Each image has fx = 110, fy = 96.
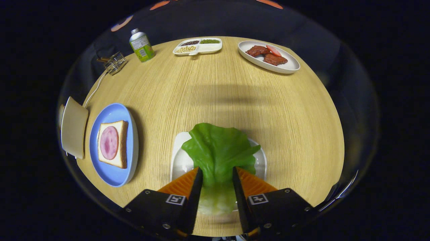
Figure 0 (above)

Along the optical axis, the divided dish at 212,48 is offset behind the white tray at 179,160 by 103 mm.
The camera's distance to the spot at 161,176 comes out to 152 mm.
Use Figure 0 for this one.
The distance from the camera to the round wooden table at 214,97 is 203 mm.
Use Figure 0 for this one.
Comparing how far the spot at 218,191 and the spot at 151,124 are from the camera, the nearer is the spot at 218,191.
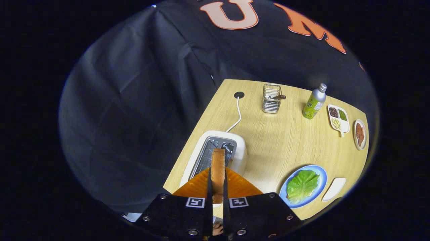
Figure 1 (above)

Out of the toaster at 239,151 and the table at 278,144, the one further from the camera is the table.
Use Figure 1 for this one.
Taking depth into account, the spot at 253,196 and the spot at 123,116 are 736 mm apart.
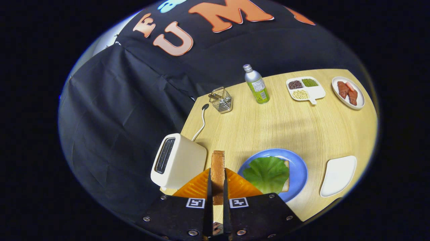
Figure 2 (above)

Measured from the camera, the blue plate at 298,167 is 215 mm away.
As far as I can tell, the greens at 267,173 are 250 mm from the camera.
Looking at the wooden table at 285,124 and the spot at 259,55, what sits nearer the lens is the wooden table at 285,124.
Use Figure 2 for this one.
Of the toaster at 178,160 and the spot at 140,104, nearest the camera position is the toaster at 178,160.
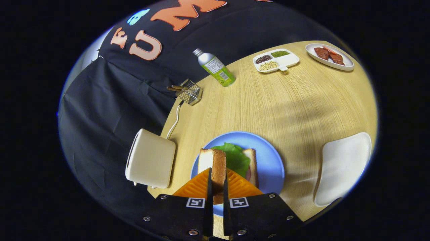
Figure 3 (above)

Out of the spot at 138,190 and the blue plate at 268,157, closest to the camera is the blue plate at 268,157.
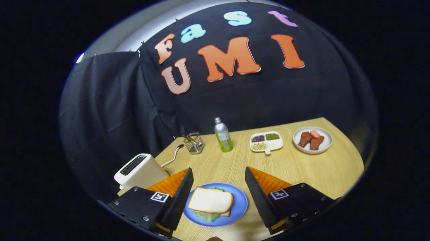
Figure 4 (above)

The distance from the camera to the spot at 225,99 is 764 mm.
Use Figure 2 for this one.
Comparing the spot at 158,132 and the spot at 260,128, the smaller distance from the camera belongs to the spot at 260,128.
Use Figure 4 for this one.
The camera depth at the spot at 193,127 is 1030 mm.
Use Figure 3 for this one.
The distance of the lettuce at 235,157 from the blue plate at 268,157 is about 62 mm.
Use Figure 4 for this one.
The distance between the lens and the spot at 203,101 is 845 mm.
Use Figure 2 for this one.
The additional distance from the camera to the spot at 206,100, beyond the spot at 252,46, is 332 mm.
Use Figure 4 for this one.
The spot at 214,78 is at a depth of 711 mm.
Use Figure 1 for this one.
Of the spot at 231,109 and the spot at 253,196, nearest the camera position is the spot at 253,196.
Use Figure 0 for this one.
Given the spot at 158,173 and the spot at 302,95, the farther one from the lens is the spot at 302,95.
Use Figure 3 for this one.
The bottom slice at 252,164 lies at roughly 177 mm from the camera.
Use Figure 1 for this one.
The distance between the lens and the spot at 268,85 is 432 mm.
